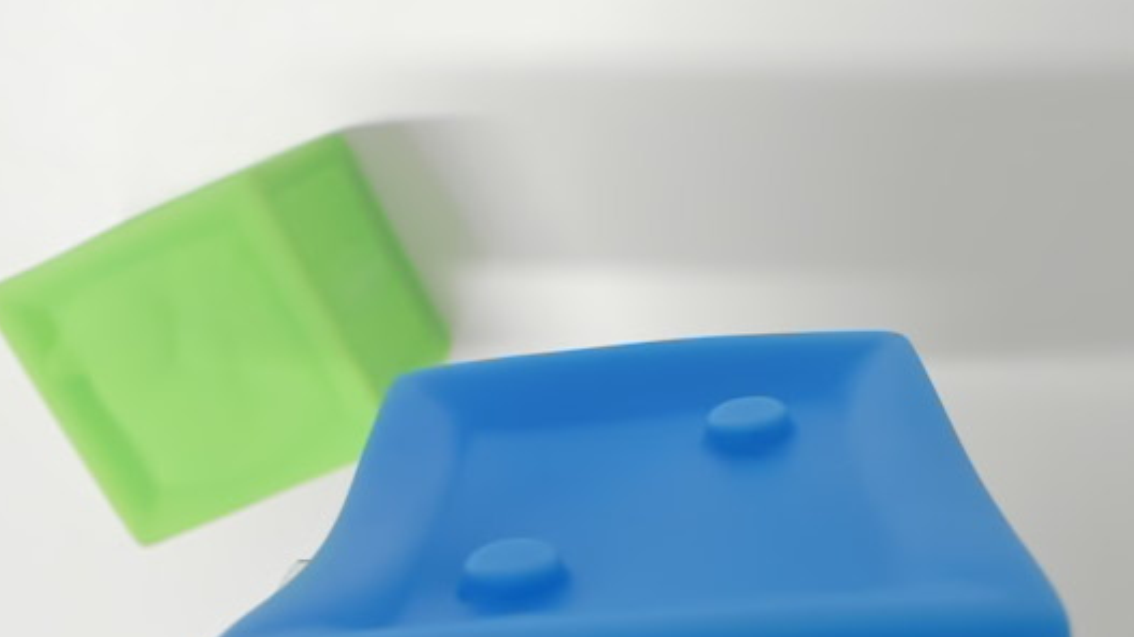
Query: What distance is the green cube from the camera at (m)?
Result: Its depth is about 0.196 metres.
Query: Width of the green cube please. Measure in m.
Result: That'd be about 0.072 metres.
